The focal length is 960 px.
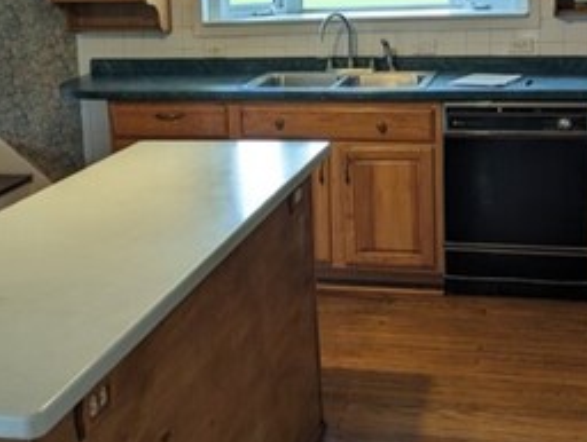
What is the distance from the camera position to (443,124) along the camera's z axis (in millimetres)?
4163

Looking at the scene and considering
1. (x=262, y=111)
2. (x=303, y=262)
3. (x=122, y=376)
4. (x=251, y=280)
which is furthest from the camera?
(x=262, y=111)

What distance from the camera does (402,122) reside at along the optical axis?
4.21 m

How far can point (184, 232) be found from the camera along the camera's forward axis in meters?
2.16

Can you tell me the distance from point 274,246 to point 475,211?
1767 millimetres

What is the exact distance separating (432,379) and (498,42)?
1.76 metres

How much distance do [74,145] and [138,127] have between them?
0.71 meters

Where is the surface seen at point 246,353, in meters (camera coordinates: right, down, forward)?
(-0.12, 0.33, 2.46)

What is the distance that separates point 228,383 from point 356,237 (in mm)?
2148

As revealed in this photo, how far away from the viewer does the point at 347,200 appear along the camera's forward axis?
436 cm

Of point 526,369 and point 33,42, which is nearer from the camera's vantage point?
point 526,369

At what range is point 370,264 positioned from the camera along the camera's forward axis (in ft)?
14.5

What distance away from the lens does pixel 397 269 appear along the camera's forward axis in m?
4.40

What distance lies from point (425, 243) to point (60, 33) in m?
2.20

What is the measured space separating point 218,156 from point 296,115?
1.42 metres

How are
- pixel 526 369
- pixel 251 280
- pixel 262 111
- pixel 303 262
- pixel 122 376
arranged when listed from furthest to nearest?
pixel 262 111 → pixel 526 369 → pixel 303 262 → pixel 251 280 → pixel 122 376

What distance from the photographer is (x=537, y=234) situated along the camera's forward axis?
4.23 meters

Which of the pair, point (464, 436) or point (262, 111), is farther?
point (262, 111)

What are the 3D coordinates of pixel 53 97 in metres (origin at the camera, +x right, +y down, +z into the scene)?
(-1.28, -0.66, 5.07)

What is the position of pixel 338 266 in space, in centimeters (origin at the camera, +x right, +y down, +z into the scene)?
(20, 20, 448)

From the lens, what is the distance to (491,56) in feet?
15.0

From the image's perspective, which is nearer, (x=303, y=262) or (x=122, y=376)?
(x=122, y=376)

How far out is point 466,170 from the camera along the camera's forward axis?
165 inches
